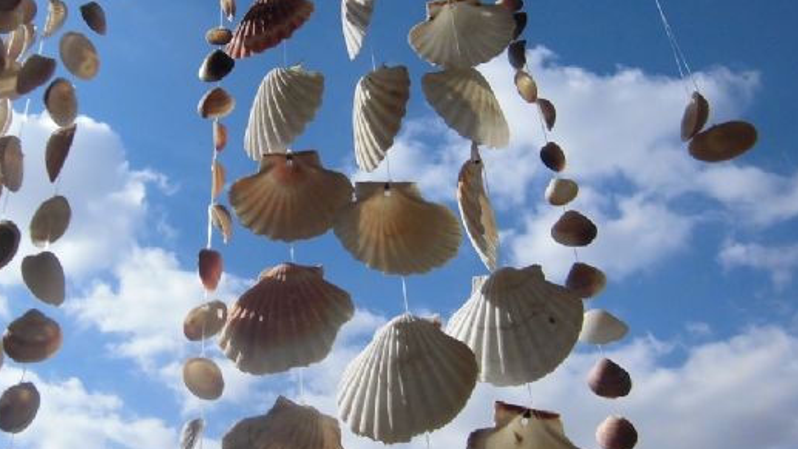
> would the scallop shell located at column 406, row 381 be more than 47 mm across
Yes
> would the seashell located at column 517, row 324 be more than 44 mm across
Yes
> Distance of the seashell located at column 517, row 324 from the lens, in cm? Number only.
78.5
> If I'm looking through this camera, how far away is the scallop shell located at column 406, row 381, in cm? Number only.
75.2
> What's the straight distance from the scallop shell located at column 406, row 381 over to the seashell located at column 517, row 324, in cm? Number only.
10.5
